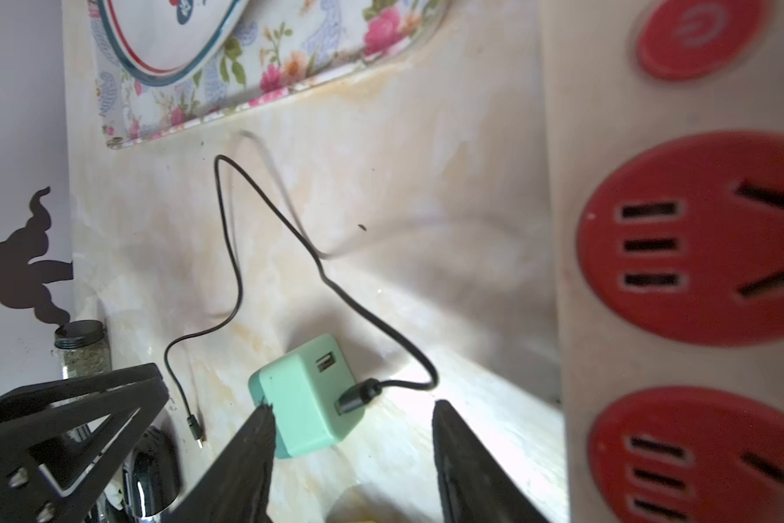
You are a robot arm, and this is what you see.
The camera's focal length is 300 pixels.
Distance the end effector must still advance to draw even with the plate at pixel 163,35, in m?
0.157 m
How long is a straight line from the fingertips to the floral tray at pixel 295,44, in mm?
152 mm
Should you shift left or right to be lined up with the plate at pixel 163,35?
left
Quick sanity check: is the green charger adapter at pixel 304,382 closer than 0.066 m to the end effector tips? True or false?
true
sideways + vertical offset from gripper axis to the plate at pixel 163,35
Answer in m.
left: 0.119 m, up: 0.119 m
